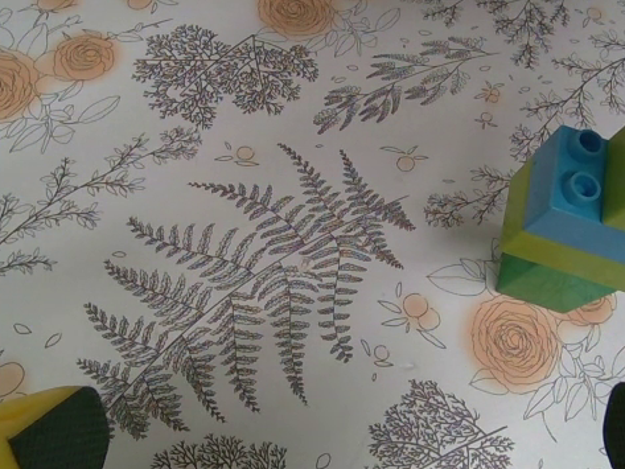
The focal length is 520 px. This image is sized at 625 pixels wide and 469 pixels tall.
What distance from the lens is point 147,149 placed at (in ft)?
0.750

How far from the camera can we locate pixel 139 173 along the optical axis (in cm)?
22.4

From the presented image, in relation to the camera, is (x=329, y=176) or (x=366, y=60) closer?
(x=329, y=176)

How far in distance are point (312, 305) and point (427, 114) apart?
0.111 m

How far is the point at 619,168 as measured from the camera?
144mm

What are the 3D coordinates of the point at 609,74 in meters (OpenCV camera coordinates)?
(0.163, -0.088, 0.268)

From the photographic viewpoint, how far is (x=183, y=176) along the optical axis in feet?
0.740

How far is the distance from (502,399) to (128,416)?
0.466 feet

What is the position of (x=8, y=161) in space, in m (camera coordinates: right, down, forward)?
(-0.127, -0.031, 0.222)

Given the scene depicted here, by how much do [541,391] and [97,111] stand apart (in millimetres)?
225

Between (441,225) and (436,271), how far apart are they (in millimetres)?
22

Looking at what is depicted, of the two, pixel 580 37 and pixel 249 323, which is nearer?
pixel 249 323

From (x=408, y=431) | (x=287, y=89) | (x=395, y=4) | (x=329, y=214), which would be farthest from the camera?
(x=395, y=4)

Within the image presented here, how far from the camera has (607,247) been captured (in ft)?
0.507

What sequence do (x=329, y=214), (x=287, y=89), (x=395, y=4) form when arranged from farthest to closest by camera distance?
(x=395, y=4) → (x=287, y=89) → (x=329, y=214)

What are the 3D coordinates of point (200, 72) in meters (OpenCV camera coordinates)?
(-0.053, -0.077, 0.246)

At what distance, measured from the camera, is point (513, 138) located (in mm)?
247

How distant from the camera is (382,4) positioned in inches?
10.70

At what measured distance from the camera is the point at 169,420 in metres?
0.190

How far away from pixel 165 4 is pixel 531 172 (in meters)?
0.197

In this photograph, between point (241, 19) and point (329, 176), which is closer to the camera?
point (329, 176)

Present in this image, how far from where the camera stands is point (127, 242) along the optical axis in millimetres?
213

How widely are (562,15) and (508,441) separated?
0.233 meters
